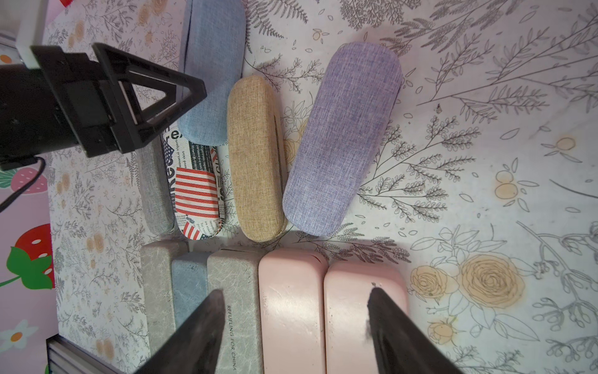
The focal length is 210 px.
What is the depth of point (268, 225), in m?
0.215
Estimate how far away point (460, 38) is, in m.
0.170
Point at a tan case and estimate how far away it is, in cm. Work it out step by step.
Position in the image: (255, 158)
Endpoints: (229, 161), (285, 156)
Apparent span = sqrt((285 - 229)^2 + (161 - 156)^2) = 56 px
Physical span: about 6.2 cm
Depth = focal length * physical span / apparent span = 210 * 6.2 / 56 = 23.2 cm
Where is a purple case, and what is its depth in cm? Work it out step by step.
Position in the image: (343, 139)
Endpoints: (306, 126), (377, 151)
Apparent span = sqrt((377 - 306)^2 + (151 - 126)^2) = 75 px
Physical span: about 6.4 cm
Depth = focal length * physical span / apparent span = 210 * 6.4 / 75 = 17.9 cm
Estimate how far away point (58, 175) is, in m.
0.486
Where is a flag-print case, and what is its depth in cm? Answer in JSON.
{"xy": [197, 194], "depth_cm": 25.4}
